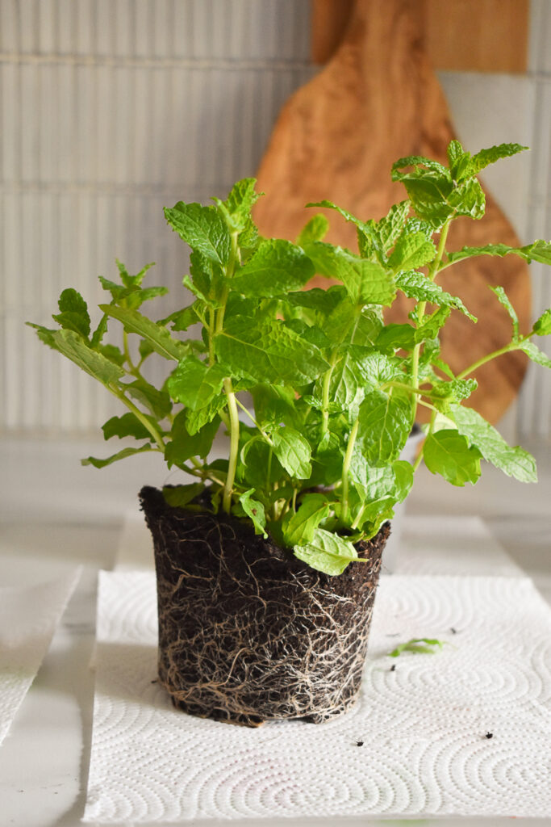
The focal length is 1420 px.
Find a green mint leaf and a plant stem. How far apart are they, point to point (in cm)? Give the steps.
Green mint leaf: at (269, 352), depth ≈ 56.0 cm
Plant stem: at (423, 304), depth ≈ 62.0 cm
Offset across the image ≈ 7.1 cm
Depth offset = 62.0 − 56.0 = 6.0 cm
Distance = √(offset across the image² + depth offset²) = √(7.1² + 6.0²) = 9.3 cm
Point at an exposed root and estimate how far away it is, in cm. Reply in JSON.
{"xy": [256, 619], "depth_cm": 62.1}
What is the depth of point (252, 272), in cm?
55.9
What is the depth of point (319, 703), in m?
0.65
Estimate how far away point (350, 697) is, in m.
0.66
